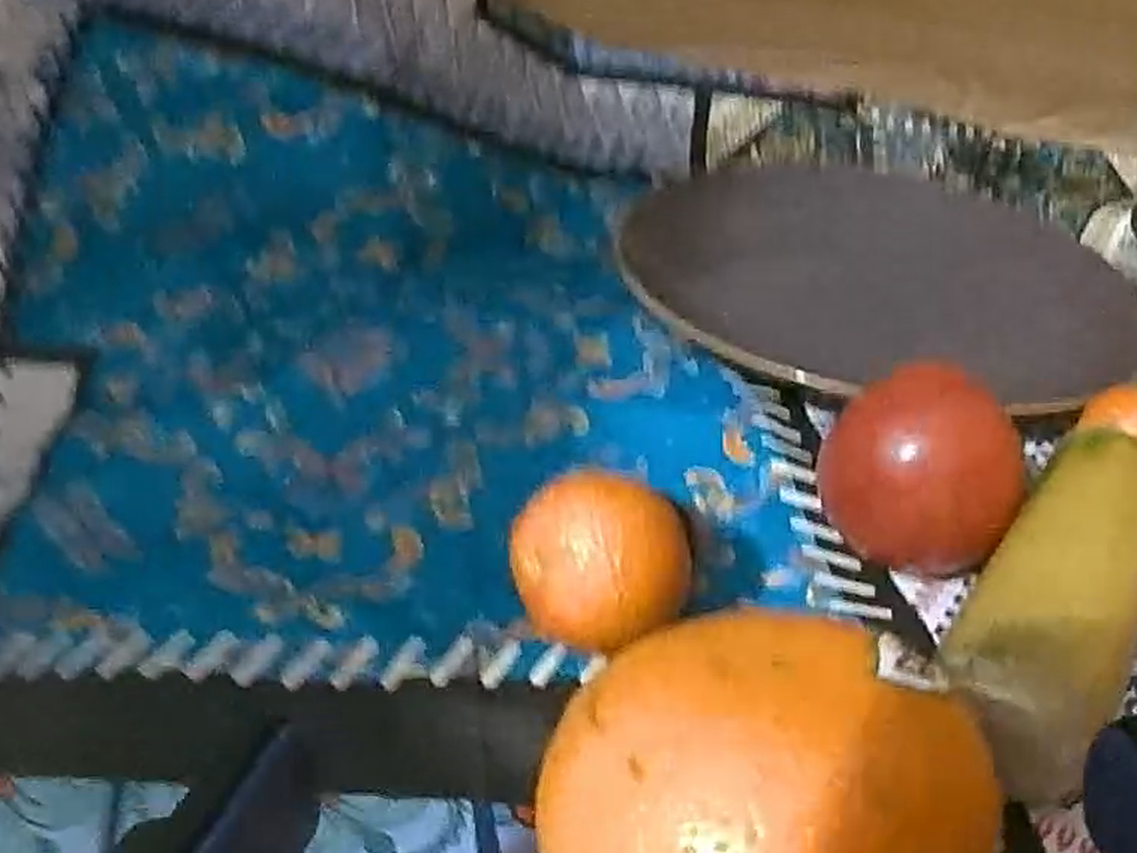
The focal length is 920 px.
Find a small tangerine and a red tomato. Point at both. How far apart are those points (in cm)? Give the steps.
Small tangerine: pixel (599, 558), depth ~ 17.3 cm
Red tomato: pixel (922, 468), depth ~ 19.5 cm
Offset across the image ~ 6.9 cm
Depth offset = 19.5 - 17.3 = 2.2 cm
Straight-line distance = sqrt(offset across the image**2 + depth offset**2) = sqrt(6.9**2 + 2.2**2) = 7.2 cm
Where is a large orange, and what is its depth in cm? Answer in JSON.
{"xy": [769, 828], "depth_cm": 10.4}
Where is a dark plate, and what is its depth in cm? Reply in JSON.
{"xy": [889, 288], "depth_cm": 33.1}
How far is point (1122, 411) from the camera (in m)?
0.23
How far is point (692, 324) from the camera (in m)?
0.28
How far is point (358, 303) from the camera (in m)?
0.29
